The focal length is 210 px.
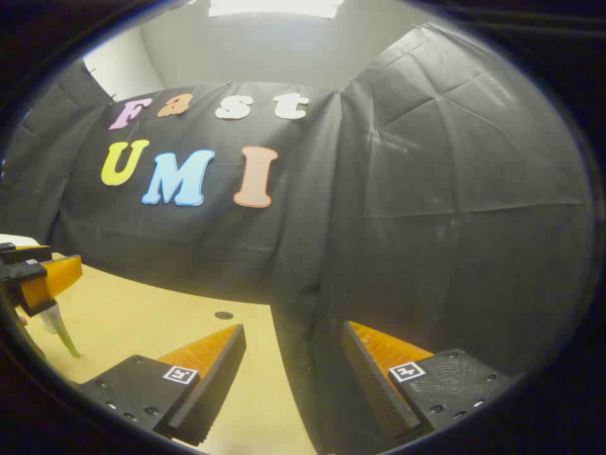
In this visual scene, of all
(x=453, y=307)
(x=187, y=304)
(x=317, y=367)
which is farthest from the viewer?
(x=317, y=367)

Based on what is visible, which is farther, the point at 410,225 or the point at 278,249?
the point at 278,249

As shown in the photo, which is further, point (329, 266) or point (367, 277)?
point (329, 266)

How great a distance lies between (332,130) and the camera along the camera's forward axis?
920 millimetres

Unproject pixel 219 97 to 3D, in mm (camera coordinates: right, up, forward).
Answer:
(-479, 881, 879)

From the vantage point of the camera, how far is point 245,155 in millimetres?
843

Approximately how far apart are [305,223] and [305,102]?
2.615 ft

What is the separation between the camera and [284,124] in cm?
90.4

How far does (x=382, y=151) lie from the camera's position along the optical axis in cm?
60.1

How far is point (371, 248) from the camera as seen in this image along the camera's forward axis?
57.9 cm

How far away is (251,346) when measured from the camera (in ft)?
1.132

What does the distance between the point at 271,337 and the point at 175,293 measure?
1.309 ft

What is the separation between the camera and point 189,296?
1.884ft

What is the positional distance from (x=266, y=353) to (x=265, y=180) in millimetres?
740

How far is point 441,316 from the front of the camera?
32.0 cm

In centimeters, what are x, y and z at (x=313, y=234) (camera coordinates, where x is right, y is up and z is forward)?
(4.3, -3.1, 83.2)

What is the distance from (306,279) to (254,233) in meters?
0.303

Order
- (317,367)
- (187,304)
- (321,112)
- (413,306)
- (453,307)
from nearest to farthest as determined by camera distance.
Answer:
(453,307) → (413,306) → (187,304) → (317,367) → (321,112)

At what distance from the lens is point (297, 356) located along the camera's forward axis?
0.760m

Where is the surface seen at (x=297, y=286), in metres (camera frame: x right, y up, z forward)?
(-0.021, -0.276, 0.801)

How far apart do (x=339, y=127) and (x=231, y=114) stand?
574 millimetres

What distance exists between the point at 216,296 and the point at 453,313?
81.4cm
